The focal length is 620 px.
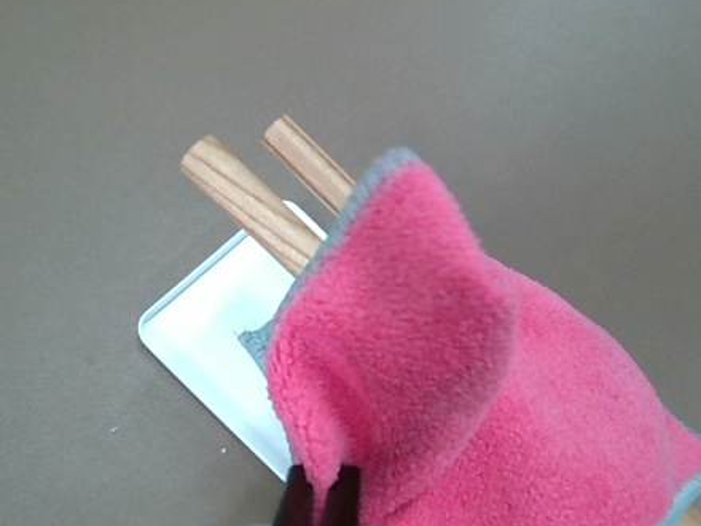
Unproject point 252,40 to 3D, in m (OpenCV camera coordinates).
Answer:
(-0.059, -0.133, 0.372)

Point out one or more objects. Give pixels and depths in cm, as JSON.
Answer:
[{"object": "towel", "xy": [485, 389], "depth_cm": 15.9}, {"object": "rods", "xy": [247, 198], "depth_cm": 18.6}]

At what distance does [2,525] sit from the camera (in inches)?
9.97

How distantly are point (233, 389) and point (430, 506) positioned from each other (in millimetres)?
146

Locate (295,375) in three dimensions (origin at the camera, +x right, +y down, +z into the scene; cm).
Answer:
(-1.4, 2.9, 15.9)

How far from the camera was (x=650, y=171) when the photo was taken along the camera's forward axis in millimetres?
421

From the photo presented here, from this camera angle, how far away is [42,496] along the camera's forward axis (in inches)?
10.24

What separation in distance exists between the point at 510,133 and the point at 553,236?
0.07 meters

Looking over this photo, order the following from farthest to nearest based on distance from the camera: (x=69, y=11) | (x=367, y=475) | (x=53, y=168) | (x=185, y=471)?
1. (x=69, y=11)
2. (x=53, y=168)
3. (x=185, y=471)
4. (x=367, y=475)

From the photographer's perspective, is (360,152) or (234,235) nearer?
(234,235)

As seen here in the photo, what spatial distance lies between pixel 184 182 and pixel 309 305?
19.2 centimetres

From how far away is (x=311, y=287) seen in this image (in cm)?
16.1

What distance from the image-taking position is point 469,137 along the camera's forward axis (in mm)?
389

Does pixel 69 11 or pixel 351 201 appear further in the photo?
pixel 69 11

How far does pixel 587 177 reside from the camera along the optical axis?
403mm

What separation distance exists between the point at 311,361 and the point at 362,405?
18 millimetres

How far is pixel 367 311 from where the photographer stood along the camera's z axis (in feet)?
0.53

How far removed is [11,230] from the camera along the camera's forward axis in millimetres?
296
